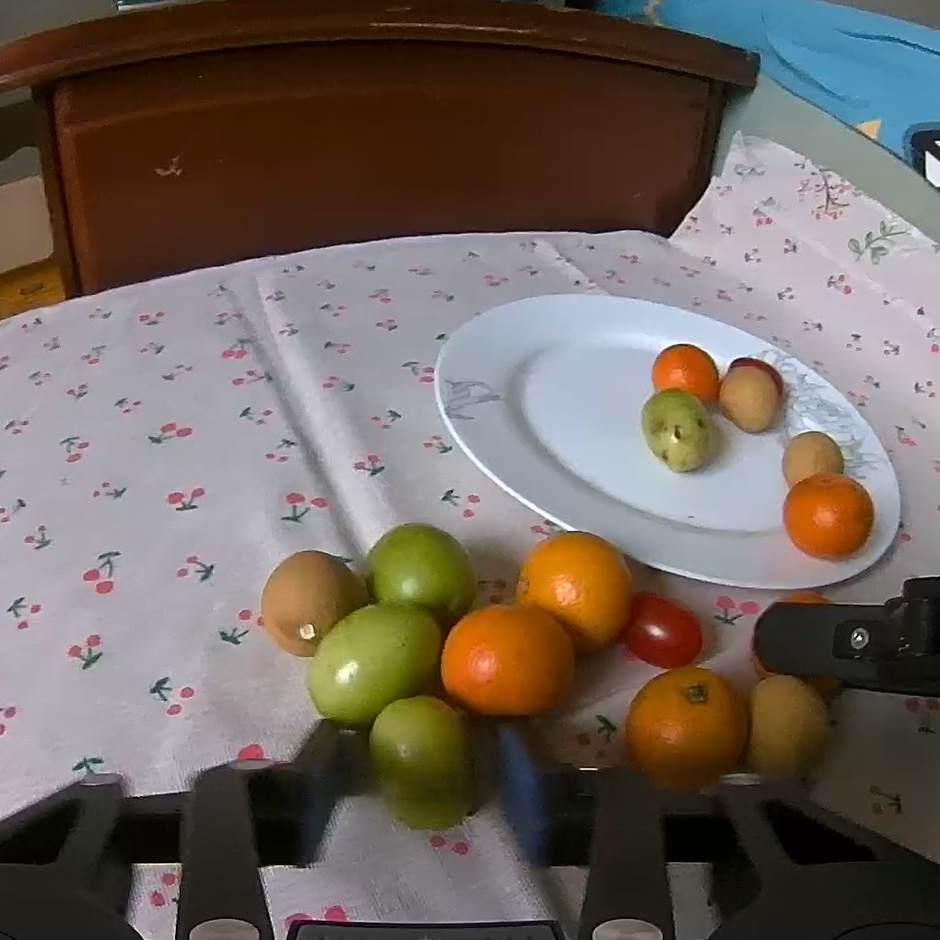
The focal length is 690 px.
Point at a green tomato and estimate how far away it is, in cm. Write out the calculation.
Location: (418, 737)
Edges: (374, 769), (470, 757)
Size in the image = sqrt((470 - 374)**2 + (769 - 757)**2) = 97 px
Real size ~ 2.1 cm
Distance = focal length * real size / size in the image = 690 * 2.1 / 97 = 14.9 cm
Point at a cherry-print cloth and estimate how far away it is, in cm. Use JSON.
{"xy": [45, 529], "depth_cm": 21.7}
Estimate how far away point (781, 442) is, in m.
0.27
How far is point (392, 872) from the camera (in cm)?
14.6
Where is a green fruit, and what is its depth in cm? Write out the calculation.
Location: (378, 658)
Edges: (309, 696), (437, 626)
Size in the image = sqrt((437 - 309)**2 + (696 - 626)**2) = 146 px
Real size ~ 3.5 cm
Distance = focal length * real size / size in the image = 690 * 3.5 / 146 = 16.5 cm
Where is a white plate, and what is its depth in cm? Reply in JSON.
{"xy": [542, 383], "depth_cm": 28.3}
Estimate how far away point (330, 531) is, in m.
0.22
